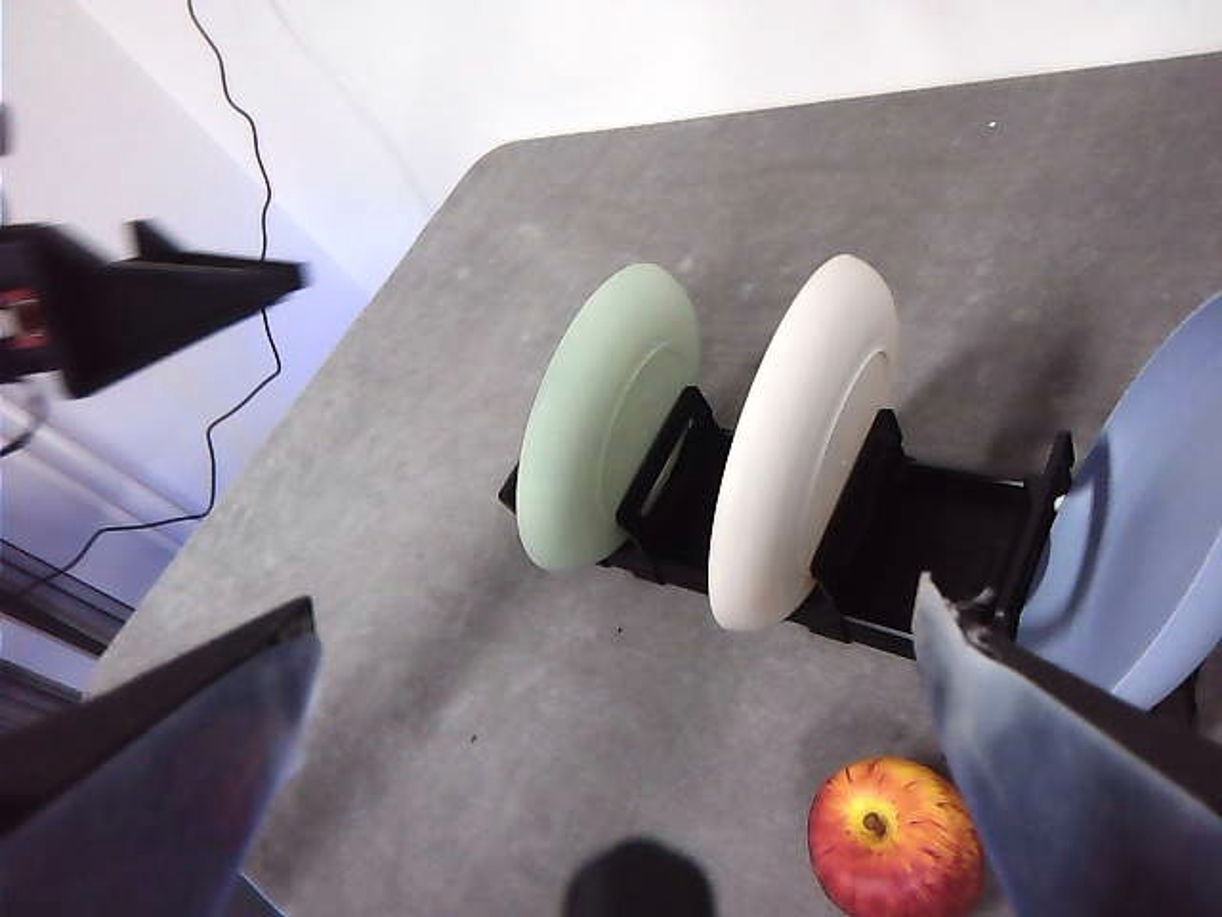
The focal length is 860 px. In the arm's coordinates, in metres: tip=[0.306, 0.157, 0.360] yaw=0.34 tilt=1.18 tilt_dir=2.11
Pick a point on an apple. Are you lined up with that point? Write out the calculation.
Apple: pixel (892, 841)
Where the gripper would land if lowered vertically: below the image
Offset right in the image: about 0.040 m
Offset up in the image: about -0.054 m (measured in the arm's xy plane; from this camera angle, the point appears above the landing spot)
Image right, in the arm's axes = (cos(yaw), sin(yaw)) = (cos(0.34), sin(0.34)) = (0.943, 0.333)
Image up, in the arm's axes = (-sin(yaw), cos(yaw)) = (-0.333, 0.943)
Move = offset right * image right + offset up * image up = 0.040 * (0.943, 0.333) + (-0.054) * (-0.333, 0.943) = (0.056, -0.038) m
Goal = tip + move = (0.306, 0.157) + (0.056, -0.038) = (0.362, 0.119) m
Length of the move = sqrt(0.056^2 + (-0.038)^2) = 0.068 m
Lined up (within 0.02 m)? 0.068 >= 0.02, so no
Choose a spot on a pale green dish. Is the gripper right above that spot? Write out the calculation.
Pale green dish: pixel (625, 358)
Where the gripper would land if lowered vertically: below the image
Offset right in the image: about -0.080 m
Offset up in the image: about 0.287 m
Image right, in the arm's axes = (cos(yaw), sin(yaw)) = (cos(0.34), sin(0.34)) = (0.943, 0.333)
Image up, in the arm's axes = (-sin(yaw), cos(yaw)) = (-0.333, 0.943)
Move = offset right * image right + offset up * image up = -0.080 * (0.943, 0.333) + 0.287 * (-0.333, 0.943) = (-0.171, 0.244) m
Goal = tip + move = (0.306, 0.157) + (-0.171, 0.244) = (0.135, 0.401) m
Length of the move = sqrt((-0.171)^2 + 0.244^2) = 0.298 m
Lined up (within 0.02 m)? 0.298 >= 0.02, so no
